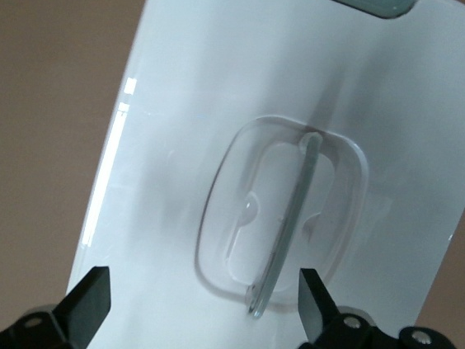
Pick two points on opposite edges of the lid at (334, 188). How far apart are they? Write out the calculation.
Real span ≈ 24.7 cm
Edge pixels: (109, 126), (458, 222)
Apparent span = √((458 - 109)² + (222 - 126)²) = 362 px
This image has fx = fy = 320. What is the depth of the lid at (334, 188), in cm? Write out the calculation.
Depth = focal length · real span / apparent span = 320 · 24.7 / 362 = 21.8 cm
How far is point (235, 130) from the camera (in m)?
0.204
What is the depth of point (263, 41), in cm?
19.6
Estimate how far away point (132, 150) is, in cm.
20.0
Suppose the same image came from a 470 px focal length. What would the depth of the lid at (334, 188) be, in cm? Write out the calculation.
Depth = focal length · real span / apparent span = 470 · 24.7 / 362 = 32.1 cm
